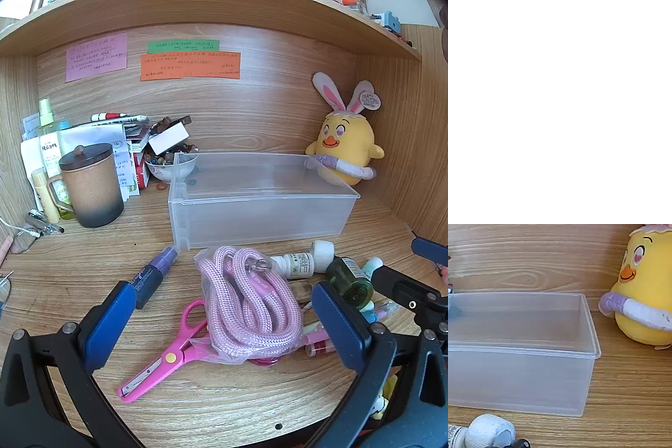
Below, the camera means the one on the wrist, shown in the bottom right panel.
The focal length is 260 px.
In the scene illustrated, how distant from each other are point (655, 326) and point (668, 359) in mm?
80

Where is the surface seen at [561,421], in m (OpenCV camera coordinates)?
(0.004, 0.081, 0.247)

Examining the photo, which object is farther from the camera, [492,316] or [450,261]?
[450,261]

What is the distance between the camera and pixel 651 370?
0.338m

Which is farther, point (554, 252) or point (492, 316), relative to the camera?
point (554, 252)

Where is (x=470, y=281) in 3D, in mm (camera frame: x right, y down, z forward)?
(-162, -106, 469)

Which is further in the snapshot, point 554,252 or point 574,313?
point 554,252

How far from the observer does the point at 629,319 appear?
1.142 feet

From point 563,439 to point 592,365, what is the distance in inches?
2.79

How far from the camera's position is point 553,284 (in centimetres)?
48.0

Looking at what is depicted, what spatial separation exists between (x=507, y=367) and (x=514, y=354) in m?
0.016

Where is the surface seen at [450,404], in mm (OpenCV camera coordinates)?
(-113, 70, 251)

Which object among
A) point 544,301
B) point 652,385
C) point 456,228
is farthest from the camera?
point 456,228

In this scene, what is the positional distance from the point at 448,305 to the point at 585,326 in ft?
0.655

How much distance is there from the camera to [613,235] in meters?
0.444

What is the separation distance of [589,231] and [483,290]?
223 mm

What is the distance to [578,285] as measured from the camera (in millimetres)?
483

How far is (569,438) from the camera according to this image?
228 millimetres

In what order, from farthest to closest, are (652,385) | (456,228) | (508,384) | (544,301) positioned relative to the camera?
(456,228) → (544,301) → (652,385) → (508,384)

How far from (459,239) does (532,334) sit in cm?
22.7

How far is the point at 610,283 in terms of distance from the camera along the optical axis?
482 mm

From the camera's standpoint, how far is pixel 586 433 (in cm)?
23.6

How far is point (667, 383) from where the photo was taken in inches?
12.33
